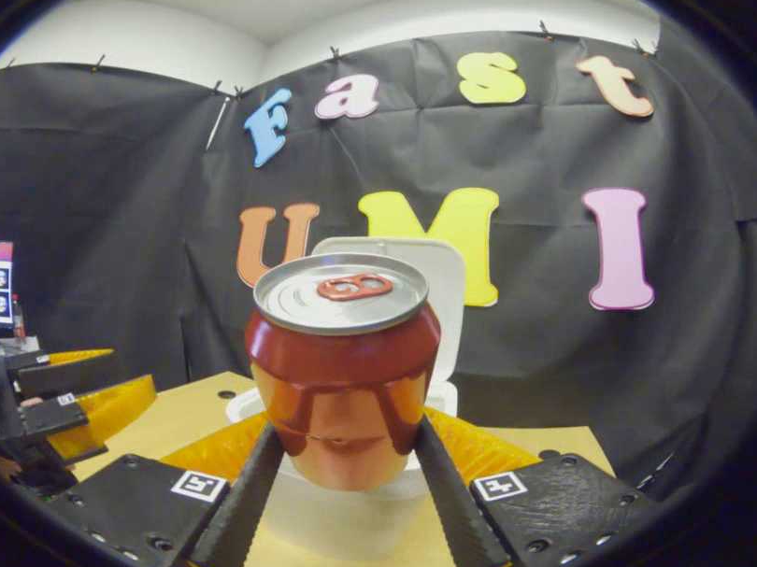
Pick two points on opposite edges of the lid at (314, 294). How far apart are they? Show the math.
Actual span ≈ 5.5 cm
Edges: (253, 294), (427, 294)
Span in pixels = 427 − 253 = 174 px
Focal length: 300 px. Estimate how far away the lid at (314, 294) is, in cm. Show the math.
Distance = focal length × actual span / span in pixels = 300 × 5.5 / 174 = 9.5 cm
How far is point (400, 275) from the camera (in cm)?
10.3
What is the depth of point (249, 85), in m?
1.193
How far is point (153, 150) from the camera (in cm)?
92.1
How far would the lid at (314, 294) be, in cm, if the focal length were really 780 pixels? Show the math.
Distance = focal length × actual span / span in pixels = 780 × 5.5 / 174 = 24.7 cm
